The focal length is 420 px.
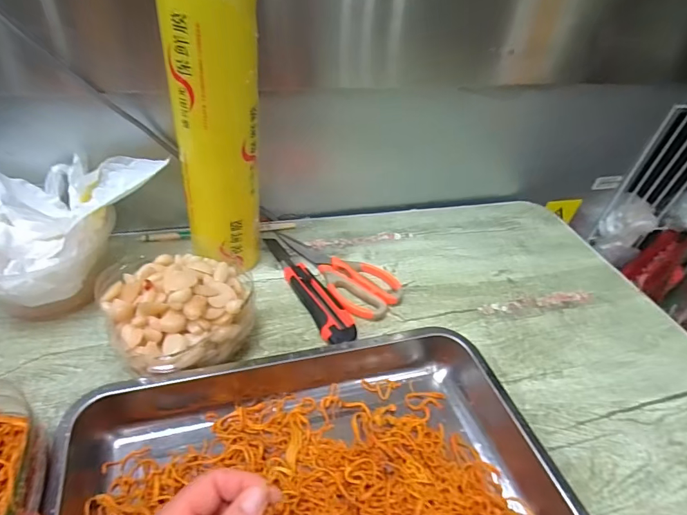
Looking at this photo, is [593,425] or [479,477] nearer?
[479,477]

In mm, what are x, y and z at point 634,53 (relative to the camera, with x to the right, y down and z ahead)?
(991, -702, 1539)

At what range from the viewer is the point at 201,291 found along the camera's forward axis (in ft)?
1.330

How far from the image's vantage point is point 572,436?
442 mm

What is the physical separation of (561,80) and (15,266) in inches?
70.76

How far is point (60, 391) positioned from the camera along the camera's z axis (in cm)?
39.3

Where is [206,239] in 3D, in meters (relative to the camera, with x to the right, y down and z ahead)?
(-0.169, -0.022, 0.503)

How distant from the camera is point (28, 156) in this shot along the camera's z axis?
0.525 m

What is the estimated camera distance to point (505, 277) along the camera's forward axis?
61.4 centimetres

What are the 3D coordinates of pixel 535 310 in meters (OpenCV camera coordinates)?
(0.247, 0.069, 0.571)

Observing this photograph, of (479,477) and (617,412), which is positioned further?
(617,412)

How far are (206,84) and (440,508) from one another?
41.0cm

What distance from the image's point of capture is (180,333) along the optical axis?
39.1 cm

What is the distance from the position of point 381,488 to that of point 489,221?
48.9cm

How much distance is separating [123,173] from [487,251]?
0.511 meters

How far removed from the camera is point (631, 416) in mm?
470

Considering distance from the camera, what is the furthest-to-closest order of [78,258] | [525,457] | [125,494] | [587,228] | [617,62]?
1. [617,62]
2. [587,228]
3. [78,258]
4. [525,457]
5. [125,494]

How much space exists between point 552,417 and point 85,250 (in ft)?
1.705

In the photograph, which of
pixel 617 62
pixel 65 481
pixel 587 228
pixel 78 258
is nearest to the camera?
pixel 65 481

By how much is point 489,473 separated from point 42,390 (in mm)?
430

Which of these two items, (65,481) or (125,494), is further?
(125,494)

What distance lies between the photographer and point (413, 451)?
15.10 inches

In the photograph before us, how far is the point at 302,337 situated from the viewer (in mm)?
482
